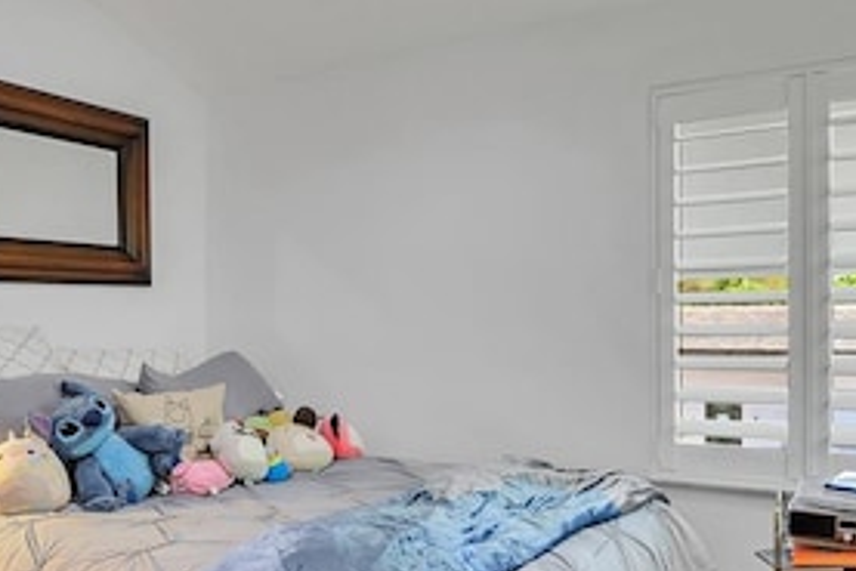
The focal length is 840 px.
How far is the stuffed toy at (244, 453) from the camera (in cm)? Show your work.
Opposite edges: (217, 429), (266, 478)
True size: about 22.4 cm
Apparent size = sqrt((266 - 217)^2 + (478 - 429)^2) = 69 px
Distance from the camera = focal length * true size / apparent size = 840 * 22.4 / 69 = 272.7 cm
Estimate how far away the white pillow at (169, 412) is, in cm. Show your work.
Opposite edges: (115, 404), (224, 394)
True size: about 37.5 cm
Apparent size = sqrt((224 - 115)^2 + (404 - 394)^2) = 109 px
Distance from the camera = focal length * true size / apparent size = 840 * 37.5 / 109 = 289.0 cm
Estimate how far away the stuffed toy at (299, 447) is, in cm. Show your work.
Opposite edges: (265, 446), (331, 446)
True size: about 22.9 cm
Apparent size = 331 - 265 = 66 px
Distance from the camera = focal length * true size / apparent size = 840 * 22.9 / 66 = 291.5 cm
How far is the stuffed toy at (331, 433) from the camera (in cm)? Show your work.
Opposite edges: (300, 406), (359, 457)
True size: about 29.3 cm
Apparent size = sqrt((359 - 300)^2 + (457 - 406)^2) = 78 px
Distance from the camera = focal length * true size / apparent size = 840 * 29.3 / 78 = 315.5 cm
